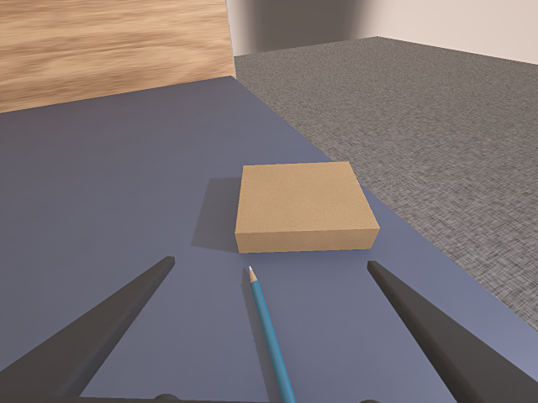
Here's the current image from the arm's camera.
Operator: How far across, left or right, is the box at x=303, y=209 from the jaws?
Robot: The arm's lateral step to align the jaws with the box at x=303, y=209 is 34 mm right.
Operator: Estimate depth: the box at x=303, y=209.
Robot: Measured from the camera, the box at x=303, y=209 is 244 mm away.
Operator: How far must the arm move sideways so the gripper is aligned with the pen at x=271, y=342?
Robot: To line the gripper up with the pen at x=271, y=342, it needs to move 1 mm right.
Operator: How far does the surface at x=143, y=205 sit from the gripper fingertips?
Robot: The surface at x=143, y=205 sits 264 mm from the gripper's fingertips.
